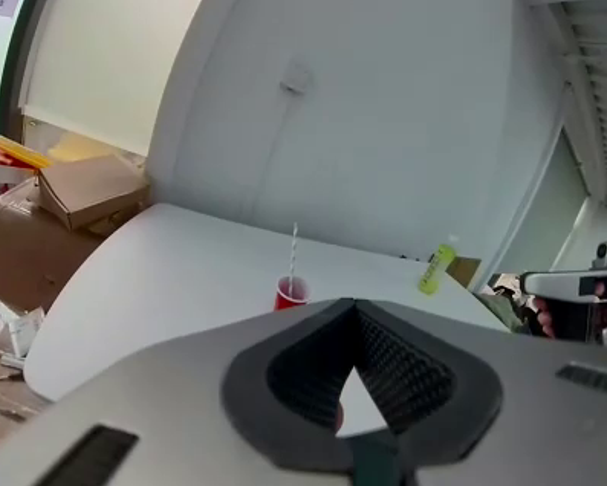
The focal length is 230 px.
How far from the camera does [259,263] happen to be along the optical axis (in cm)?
60.9

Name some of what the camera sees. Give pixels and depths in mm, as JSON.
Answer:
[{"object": "cup", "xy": [292, 294], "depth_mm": 471}]

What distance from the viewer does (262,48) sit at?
1.791ft

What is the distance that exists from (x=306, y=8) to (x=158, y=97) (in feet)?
2.181

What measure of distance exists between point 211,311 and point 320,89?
0.693 m

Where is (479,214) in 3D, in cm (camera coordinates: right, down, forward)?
(111.0, -13.9, 119.6)

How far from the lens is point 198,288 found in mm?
467

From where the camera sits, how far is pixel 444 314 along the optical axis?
2.068 ft

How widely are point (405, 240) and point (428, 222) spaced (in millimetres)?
162

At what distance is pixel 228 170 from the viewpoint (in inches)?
28.79

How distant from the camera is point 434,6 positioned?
0.506 metres

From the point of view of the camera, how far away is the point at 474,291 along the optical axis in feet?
5.501

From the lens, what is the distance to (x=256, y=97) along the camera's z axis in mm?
626

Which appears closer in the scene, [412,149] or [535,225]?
[412,149]

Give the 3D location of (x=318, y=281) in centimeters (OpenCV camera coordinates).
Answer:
(3.9, 10.4, 62.3)

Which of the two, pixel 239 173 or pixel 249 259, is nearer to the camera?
pixel 249 259

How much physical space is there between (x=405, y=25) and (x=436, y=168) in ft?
2.143
